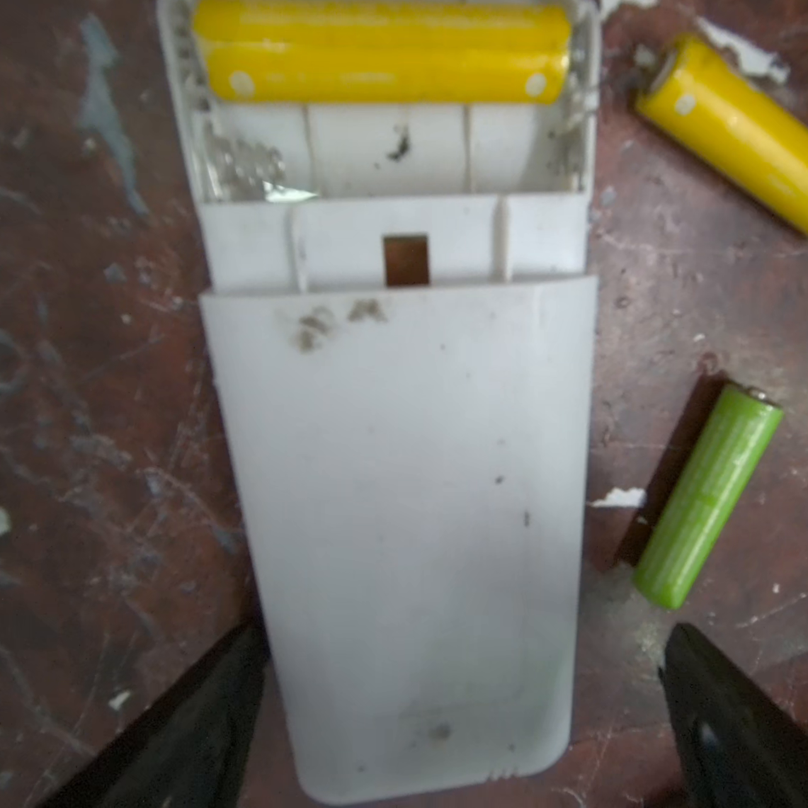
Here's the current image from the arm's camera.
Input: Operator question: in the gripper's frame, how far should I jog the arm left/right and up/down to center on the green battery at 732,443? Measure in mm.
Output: 49 to the right and 40 up
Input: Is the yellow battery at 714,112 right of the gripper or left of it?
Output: right
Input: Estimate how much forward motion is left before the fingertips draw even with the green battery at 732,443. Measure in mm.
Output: 10
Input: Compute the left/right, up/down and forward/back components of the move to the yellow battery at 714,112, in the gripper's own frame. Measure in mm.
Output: 37 to the right, 89 up and 15 forward
